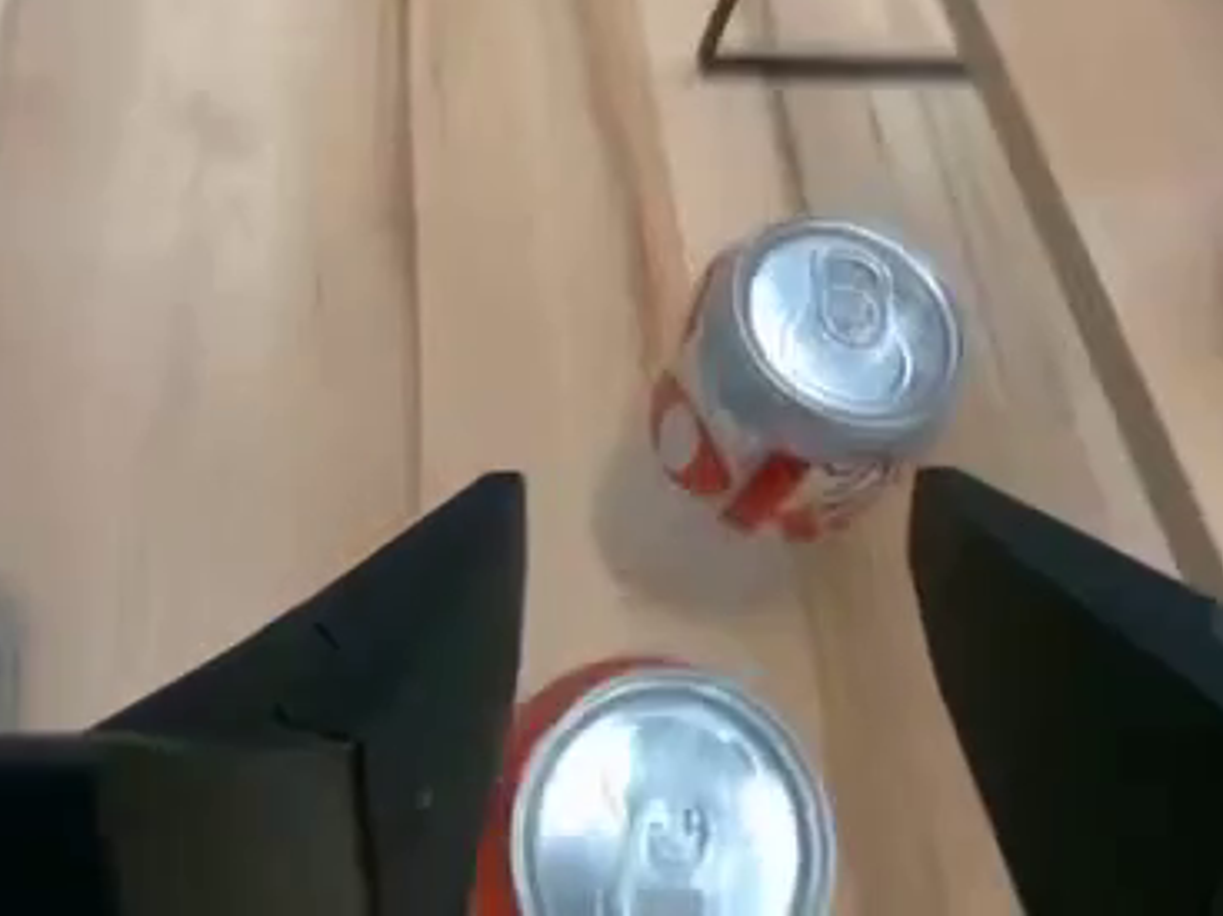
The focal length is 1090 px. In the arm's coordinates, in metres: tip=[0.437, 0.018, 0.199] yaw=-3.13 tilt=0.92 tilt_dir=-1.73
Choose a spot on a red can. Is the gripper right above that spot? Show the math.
Red can: at (664, 791)
Spot straight below the gripper: (581, 692)
Gap right in the picture: about 0.014 m
Gap up in the picture: about -0.015 m
Picture right, in the arm's axes = (cos(yaw), sin(yaw)) = (cos(-3.13), sin(-3.13)) = (-1.000, -0.012)
Picture up, in the arm's axes = (-sin(yaw), cos(yaw)) = (0.012, -1.000)
Move = gap right * picture right + gap up * picture up = 0.014 * (-1.000, -0.012) + (-0.015) * (0.012, -1.000) = (-0.014, 0.015) m
New position = tip + move = (0.437, 0.018) + (-0.014, 0.015) = (0.423, 0.033) m
Distance to move = sqrt((-0.014)^2 + 0.015^2) = 0.021 m
Lined up (within 0.02 m)? 0.021 >= 0.02, so no
